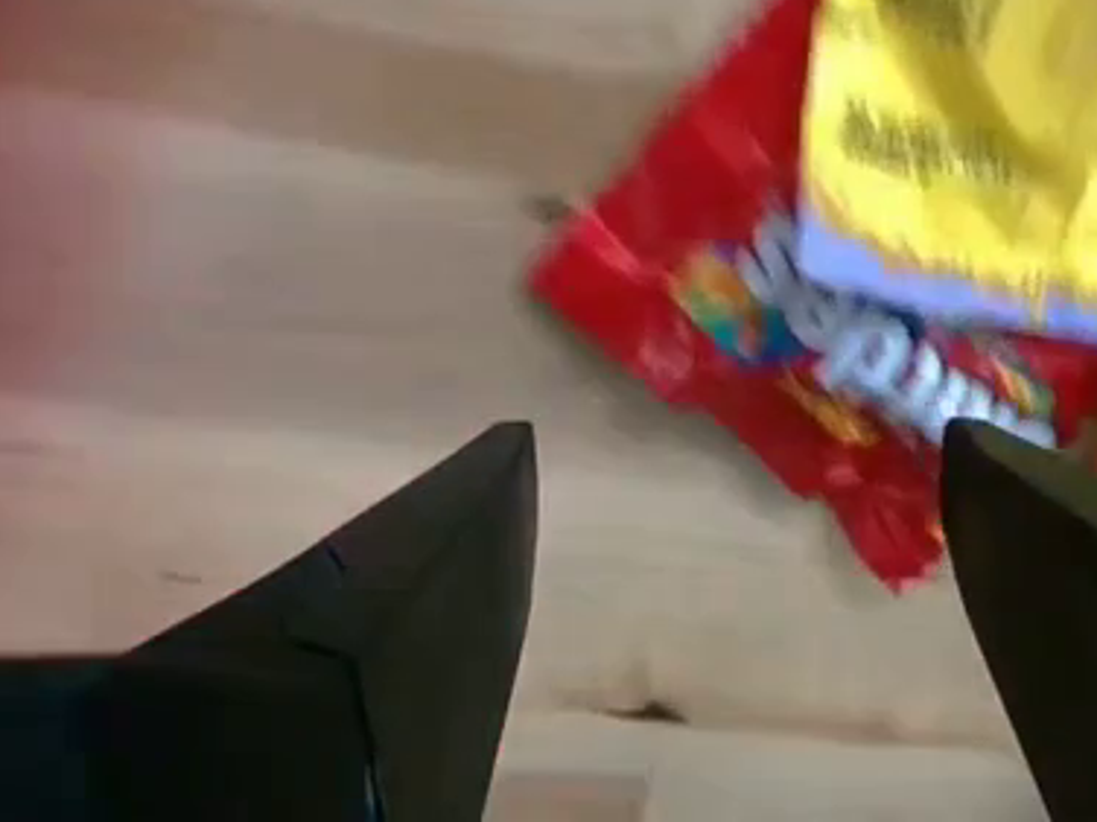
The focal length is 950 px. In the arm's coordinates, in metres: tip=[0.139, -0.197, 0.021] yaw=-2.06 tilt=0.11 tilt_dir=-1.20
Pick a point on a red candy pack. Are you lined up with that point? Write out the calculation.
Red candy pack: pixel (835, 380)
Where the gripper would land: (721, 373)
Gap right in the image ≈ 0.016 m
Gap up in the image ≈ 0.000 m
Image right, in the arm's axes = (cos(yaw), sin(yaw)) = (cos(-2.06), sin(-2.06)) = (-0.470, -0.883)
Image up, in the arm's axes = (-sin(yaw), cos(yaw)) = (0.883, -0.470)
Move = gap right × image right + gap up × image up = 0.016 × (-0.470, -0.883) + 0.000 × (0.883, -0.470) = (-0.008, -0.014) m
Goal = tip + move = (0.139, -0.197) + (-0.008, -0.014) = (0.131, -0.211) m
Length of the move = √((-0.008)² + (-0.014)²) = 0.016 m
Lined up (within 0.02 m)? 0.016 < 0.02, so yes
